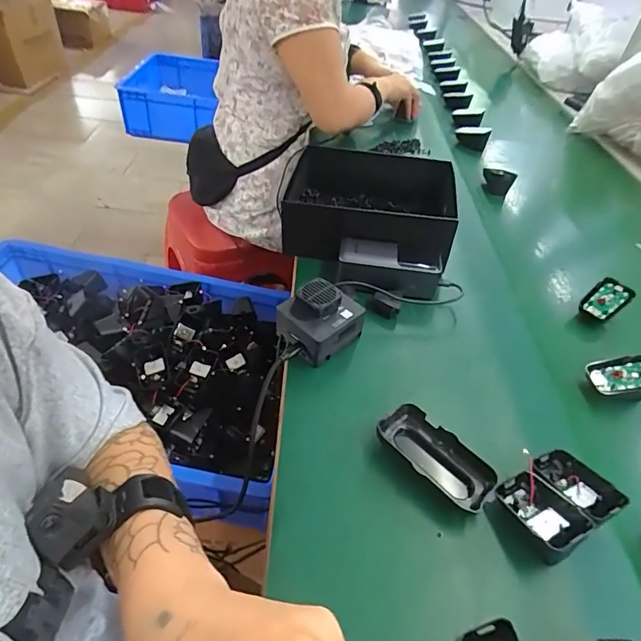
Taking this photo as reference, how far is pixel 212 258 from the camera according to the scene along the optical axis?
42.69 inches

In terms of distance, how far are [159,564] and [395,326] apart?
0.392 metres

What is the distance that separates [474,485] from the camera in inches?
15.74

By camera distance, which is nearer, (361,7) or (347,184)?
(347,184)

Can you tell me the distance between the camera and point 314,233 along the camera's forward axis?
1.999ft

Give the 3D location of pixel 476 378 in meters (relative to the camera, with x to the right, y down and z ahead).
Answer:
(0.181, 0.067, 0.516)

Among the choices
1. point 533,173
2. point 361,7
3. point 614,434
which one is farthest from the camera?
point 361,7

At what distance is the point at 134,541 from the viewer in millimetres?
243

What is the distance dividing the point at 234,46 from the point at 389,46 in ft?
2.324

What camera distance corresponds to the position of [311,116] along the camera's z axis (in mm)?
862

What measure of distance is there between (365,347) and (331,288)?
84 mm

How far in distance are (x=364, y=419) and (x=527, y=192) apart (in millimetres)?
860

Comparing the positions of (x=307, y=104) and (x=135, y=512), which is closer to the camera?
(x=135, y=512)

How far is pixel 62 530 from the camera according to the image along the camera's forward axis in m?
0.239

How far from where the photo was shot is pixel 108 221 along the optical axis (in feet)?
6.457

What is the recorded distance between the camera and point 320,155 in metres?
0.713

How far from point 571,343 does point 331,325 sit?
0.332 m

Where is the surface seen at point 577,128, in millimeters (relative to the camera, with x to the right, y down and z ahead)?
(650, -485, 1124)

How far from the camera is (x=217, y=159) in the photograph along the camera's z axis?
1006 mm

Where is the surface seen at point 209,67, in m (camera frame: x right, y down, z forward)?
(-0.383, -0.871, 1.531)

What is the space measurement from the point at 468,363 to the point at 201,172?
31.53 inches

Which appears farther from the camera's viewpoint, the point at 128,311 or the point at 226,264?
the point at 226,264

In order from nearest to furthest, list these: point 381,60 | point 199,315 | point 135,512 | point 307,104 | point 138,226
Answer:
point 135,512 → point 199,315 → point 307,104 → point 381,60 → point 138,226
